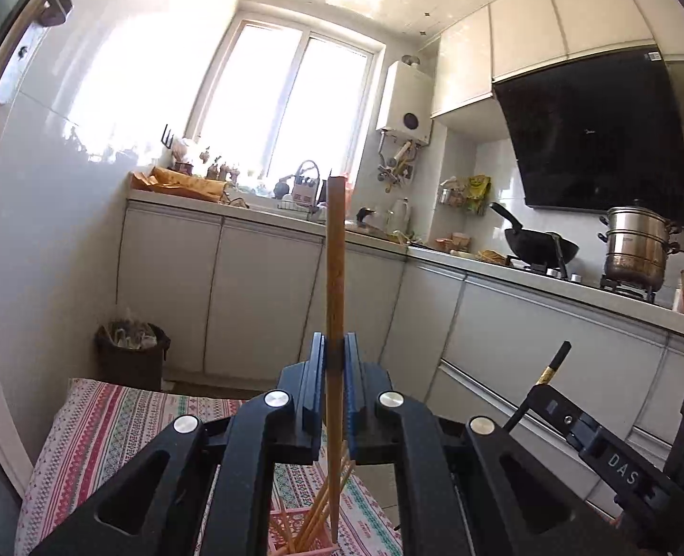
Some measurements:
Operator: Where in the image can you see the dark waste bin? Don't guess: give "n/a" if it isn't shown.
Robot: (130, 356)
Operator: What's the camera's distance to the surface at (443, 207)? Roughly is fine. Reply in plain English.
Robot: The depth is 157 cm.
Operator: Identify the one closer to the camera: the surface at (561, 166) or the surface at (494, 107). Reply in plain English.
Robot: The surface at (561, 166) is closer to the camera.
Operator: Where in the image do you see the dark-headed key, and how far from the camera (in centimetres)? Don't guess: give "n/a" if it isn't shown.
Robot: n/a
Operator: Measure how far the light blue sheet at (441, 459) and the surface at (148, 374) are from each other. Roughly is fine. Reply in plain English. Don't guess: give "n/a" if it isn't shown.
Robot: n/a
